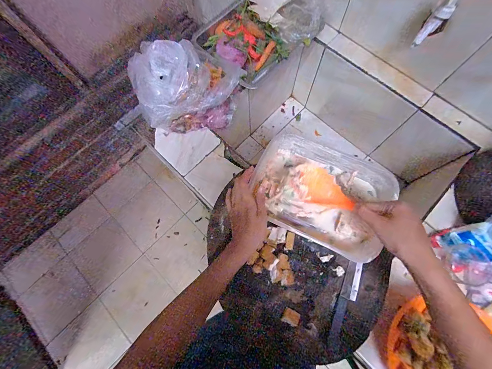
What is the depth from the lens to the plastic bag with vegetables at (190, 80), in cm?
55.0
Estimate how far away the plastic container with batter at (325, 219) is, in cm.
43.8
